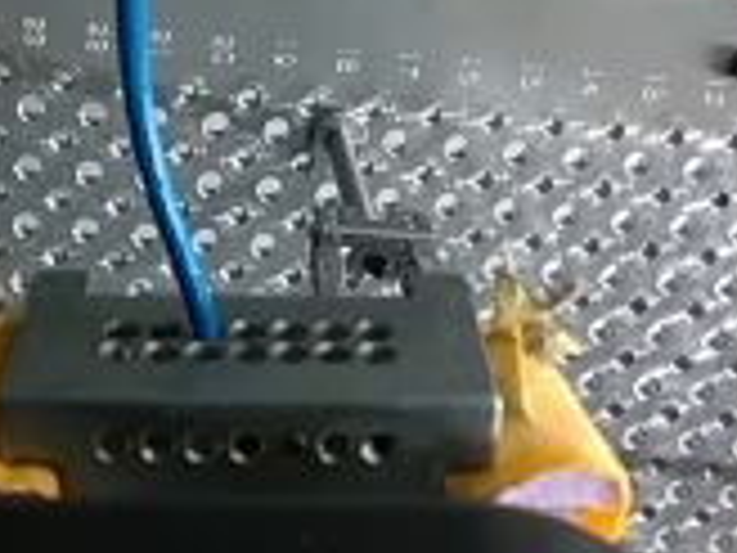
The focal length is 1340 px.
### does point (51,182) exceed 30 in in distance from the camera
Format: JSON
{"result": false}

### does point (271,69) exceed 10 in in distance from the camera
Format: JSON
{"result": true}

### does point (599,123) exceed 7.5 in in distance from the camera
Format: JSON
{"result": true}

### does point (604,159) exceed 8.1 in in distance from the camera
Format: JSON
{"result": true}

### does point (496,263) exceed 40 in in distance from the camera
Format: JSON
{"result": false}

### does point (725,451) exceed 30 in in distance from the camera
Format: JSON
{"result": false}

